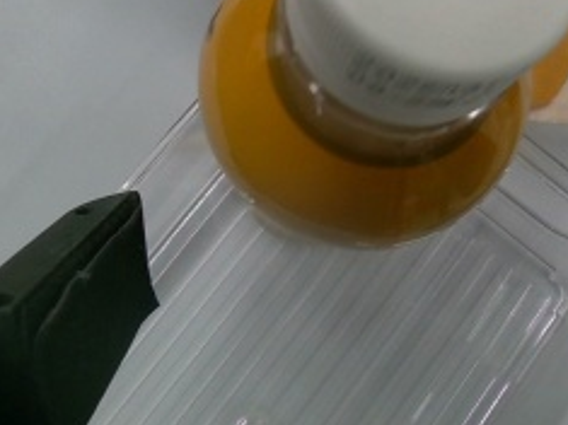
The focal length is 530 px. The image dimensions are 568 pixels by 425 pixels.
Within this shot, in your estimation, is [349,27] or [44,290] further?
[44,290]

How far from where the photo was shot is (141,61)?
0.217 meters

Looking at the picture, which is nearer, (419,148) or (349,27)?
(349,27)

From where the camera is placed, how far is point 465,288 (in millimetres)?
215

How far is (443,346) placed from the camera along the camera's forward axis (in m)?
0.213

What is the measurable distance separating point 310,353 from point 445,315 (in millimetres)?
58

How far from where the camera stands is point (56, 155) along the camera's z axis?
21.4 centimetres

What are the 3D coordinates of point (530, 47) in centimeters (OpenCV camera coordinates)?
(2.3, -1.5, 4.6)

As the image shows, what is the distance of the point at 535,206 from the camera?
21.8cm

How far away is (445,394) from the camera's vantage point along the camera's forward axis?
212 mm

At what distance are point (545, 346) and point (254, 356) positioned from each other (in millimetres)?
120

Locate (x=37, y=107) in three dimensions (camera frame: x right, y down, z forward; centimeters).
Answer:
(-9.9, -4.2, 21.4)

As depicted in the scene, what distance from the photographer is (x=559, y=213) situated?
0.716 ft

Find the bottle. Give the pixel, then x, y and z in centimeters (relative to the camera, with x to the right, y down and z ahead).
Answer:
[363, 136], at (1.0, -1.0, 6.7)

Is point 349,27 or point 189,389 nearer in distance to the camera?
point 349,27

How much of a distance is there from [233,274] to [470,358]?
0.336 ft

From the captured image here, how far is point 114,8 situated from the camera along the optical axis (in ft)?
0.714

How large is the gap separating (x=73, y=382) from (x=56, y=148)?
6.35 inches
